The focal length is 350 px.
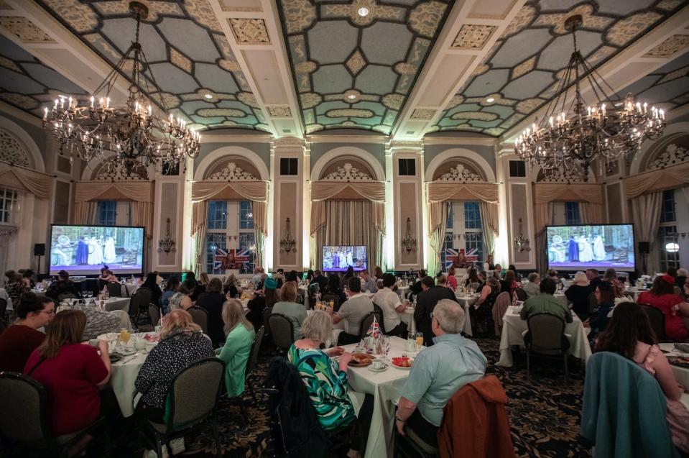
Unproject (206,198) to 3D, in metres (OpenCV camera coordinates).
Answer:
(-4.31, -0.96, 10.87)

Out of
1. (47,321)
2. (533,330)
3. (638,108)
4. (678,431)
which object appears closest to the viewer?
(678,431)

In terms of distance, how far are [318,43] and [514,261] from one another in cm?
868

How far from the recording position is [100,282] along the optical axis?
9359 millimetres

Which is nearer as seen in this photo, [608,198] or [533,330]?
[533,330]

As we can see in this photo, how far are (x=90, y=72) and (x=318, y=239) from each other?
6.93 meters

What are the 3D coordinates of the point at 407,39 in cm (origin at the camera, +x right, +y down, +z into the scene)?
(116, -348, 639)

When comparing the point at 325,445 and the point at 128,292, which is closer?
the point at 325,445

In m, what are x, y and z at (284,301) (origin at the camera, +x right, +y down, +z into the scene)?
(-0.73, 0.89, 4.27)

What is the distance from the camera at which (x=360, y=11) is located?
5609 mm

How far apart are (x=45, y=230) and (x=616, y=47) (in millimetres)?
14458

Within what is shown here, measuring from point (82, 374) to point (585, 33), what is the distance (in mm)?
8441

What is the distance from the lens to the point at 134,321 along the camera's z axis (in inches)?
279

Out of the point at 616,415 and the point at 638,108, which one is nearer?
the point at 616,415

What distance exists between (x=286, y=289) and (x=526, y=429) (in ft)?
9.21

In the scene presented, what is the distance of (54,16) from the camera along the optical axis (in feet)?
18.3

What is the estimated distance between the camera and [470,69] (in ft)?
22.6

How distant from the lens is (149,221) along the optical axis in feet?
35.8

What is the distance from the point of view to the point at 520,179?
37.1 feet

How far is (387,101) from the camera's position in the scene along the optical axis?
9.23 meters

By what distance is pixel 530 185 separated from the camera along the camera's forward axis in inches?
447

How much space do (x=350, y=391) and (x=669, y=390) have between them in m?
1.90

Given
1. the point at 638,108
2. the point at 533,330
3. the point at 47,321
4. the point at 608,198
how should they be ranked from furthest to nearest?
the point at 608,198 → the point at 638,108 → the point at 533,330 → the point at 47,321
